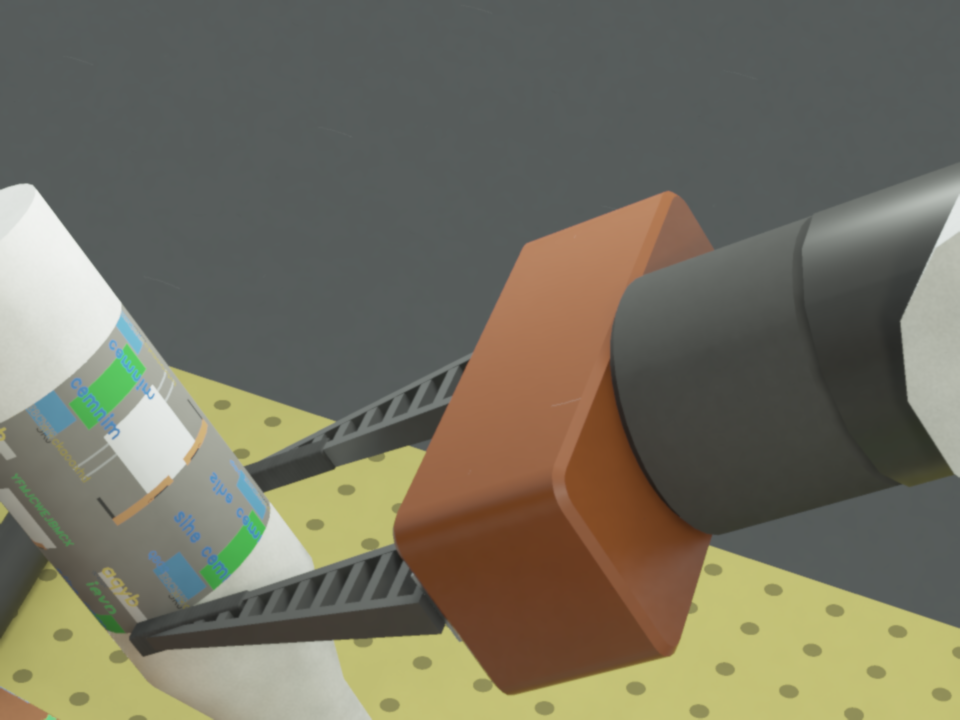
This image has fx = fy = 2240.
* **range to point [129, 553]:** 615 mm.
* **closest to lens, point [278, 635] or point [438, 223]:** Point [278, 635].
* **nearer to lens (point [119, 187] / point [938, 491]):** Point [938, 491].
* **point [106, 447]-point [2, 603] closer to camera:** Point [106, 447].
